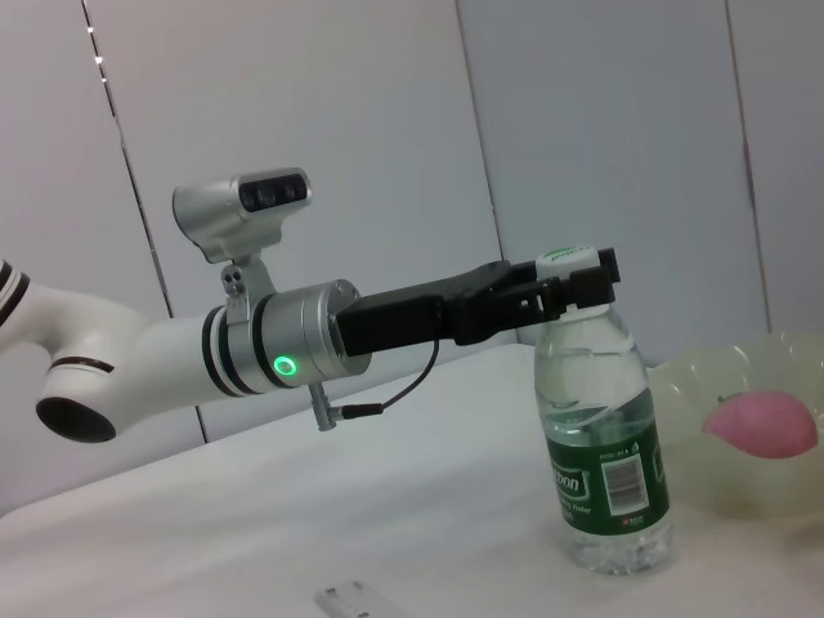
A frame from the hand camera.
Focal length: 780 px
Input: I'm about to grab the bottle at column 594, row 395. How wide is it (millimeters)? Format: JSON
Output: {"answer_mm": 57}
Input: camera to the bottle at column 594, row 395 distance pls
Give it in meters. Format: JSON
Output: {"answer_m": 0.412}
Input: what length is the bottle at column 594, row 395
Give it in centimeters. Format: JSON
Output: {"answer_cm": 14.9}
